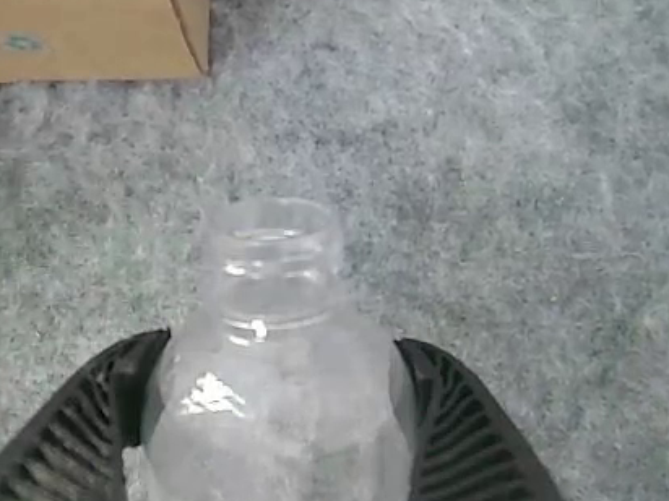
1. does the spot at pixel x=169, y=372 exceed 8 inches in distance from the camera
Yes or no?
no
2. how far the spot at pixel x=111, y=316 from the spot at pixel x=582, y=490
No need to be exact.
approx. 5 inches
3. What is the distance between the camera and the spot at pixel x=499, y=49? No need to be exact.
approx. 8 inches
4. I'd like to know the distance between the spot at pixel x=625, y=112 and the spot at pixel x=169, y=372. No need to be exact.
approx. 5 inches
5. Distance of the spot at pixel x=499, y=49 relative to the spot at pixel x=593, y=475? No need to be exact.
approx. 4 inches
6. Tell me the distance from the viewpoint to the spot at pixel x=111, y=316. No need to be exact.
approx. 7 inches
